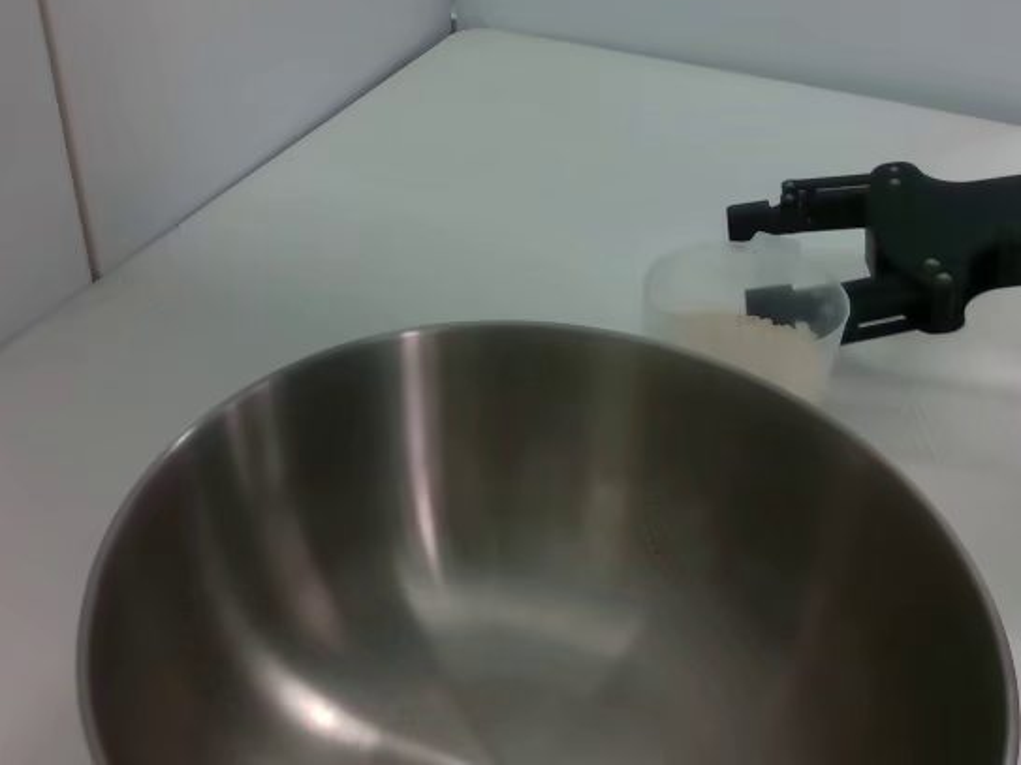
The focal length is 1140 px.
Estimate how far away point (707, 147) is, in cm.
66.5
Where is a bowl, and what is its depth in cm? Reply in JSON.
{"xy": [551, 561], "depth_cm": 38.7}
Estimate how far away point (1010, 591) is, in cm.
39.2
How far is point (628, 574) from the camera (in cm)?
37.9
